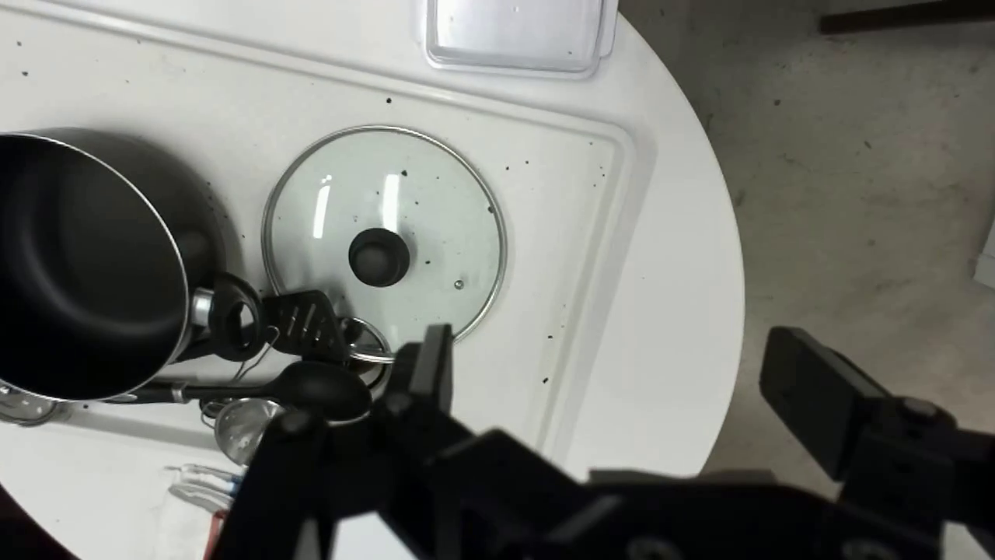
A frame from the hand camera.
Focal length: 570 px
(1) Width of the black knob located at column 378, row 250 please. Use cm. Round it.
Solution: Just about 6 centimeters.
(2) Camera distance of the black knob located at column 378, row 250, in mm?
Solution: 526 millimeters from the camera.
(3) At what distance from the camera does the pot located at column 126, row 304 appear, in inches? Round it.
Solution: 23 inches or so.
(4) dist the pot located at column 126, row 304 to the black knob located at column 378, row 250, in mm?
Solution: Approximately 291 millimeters.
